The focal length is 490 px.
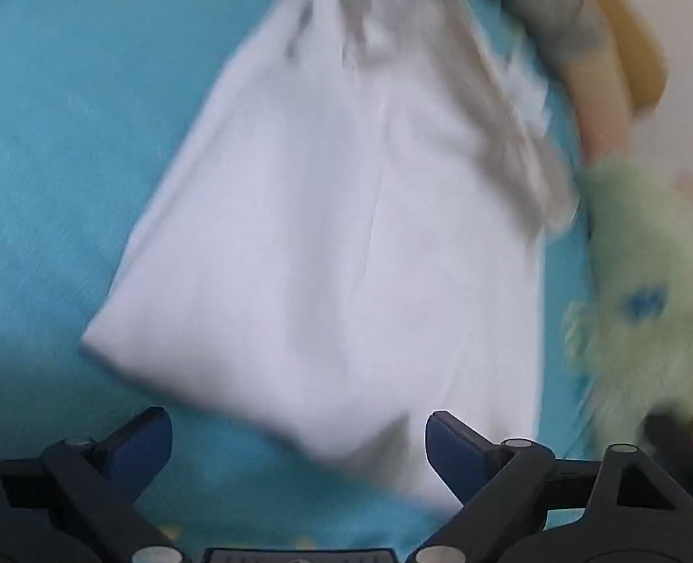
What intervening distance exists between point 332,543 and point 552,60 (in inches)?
29.08

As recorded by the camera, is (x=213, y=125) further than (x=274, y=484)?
Yes

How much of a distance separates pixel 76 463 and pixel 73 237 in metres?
0.090

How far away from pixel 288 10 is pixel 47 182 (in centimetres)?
19.0

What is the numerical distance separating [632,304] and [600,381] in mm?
94

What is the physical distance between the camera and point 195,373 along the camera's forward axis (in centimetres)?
15.7

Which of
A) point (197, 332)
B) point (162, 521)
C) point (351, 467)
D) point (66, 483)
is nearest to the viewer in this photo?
point (66, 483)

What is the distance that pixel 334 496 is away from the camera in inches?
7.28

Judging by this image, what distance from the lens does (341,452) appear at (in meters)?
0.185

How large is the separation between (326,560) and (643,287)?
53.8cm

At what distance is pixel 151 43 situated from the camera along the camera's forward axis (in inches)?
7.52

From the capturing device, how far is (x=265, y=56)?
23.1cm

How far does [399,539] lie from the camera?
0.199 meters

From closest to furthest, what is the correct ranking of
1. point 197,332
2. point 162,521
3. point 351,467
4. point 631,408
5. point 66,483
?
point 66,483 → point 162,521 → point 197,332 → point 351,467 → point 631,408

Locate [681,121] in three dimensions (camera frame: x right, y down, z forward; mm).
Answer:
(880, -418, 981)

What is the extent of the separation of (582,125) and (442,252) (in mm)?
566

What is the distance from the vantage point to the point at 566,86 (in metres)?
0.664

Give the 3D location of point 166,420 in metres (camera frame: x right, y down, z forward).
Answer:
(-0.052, 0.040, 0.129)

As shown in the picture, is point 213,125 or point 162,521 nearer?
point 162,521

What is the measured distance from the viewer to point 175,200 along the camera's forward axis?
17.3 centimetres

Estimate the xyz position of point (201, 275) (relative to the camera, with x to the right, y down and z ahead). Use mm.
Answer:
(-52, -3, 168)

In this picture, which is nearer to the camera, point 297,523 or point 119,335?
point 119,335

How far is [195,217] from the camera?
0.174 m
